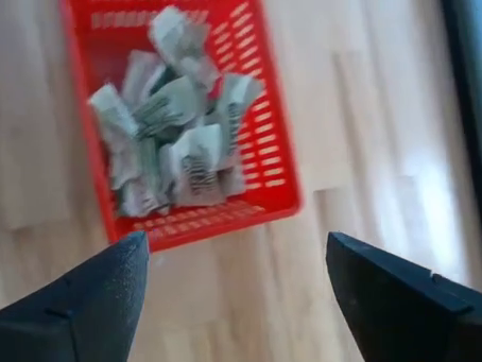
Does the red basket at (108,18) lie within 9 centimetres of the gripper's fingertips in a direct line? True or false?
false
Along the camera's axes, how far is it from the red basket at (108,18) to the packet at (178,35) in each of left/right, up/down and forward/back? I need it in centimetres. Positive means right and down and forward.
+4.3, +1.0, +0.1
